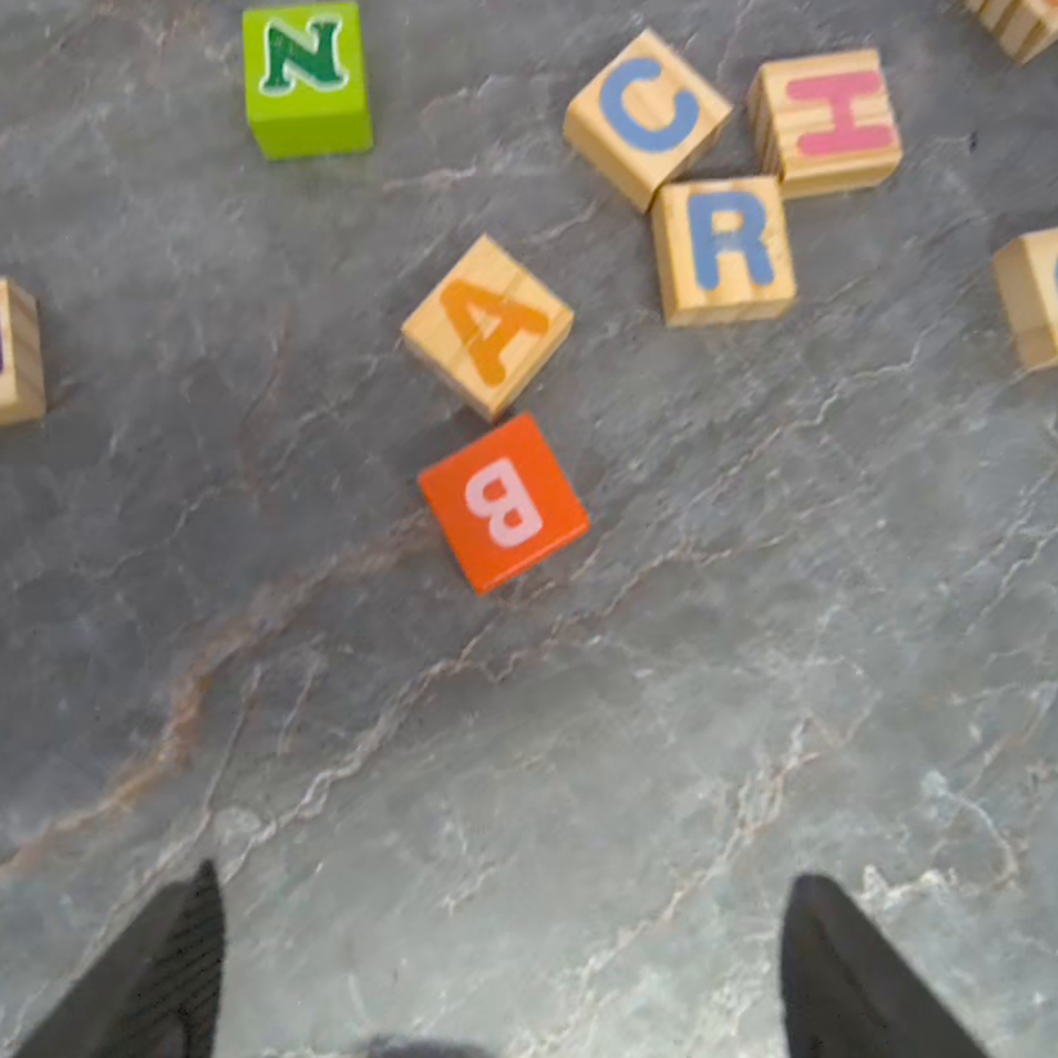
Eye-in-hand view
Placing cropped thumbnails of the orange block seen at (x=504, y=504) and the green block seen at (x=306, y=91) side by side in their original left-to-right order, which would be at the left end, the green block seen at (x=306, y=91) or the orange block seen at (x=504, y=504)?

The green block.

Which side of the green block seen at (x=306, y=91), left or right as the camera sees it, would you poke so that it slides closer to the orange block seen at (x=504, y=504)?

Left.

